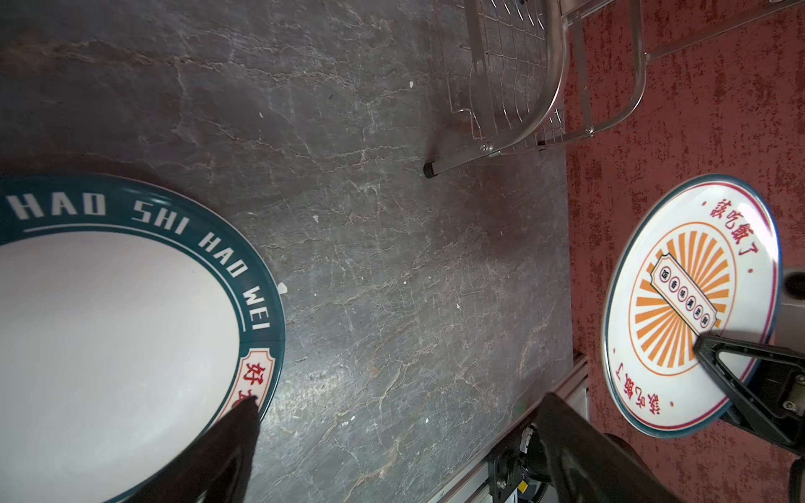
[request] What is the separation between the fingertips and the plate beneath seen at 697,273, in mm?
[reply] 256
[request] Would you say the teal-rimmed plate seen at 144,323 is less than 300 millimetres from the gripper's fingertips?
[reply] Yes.
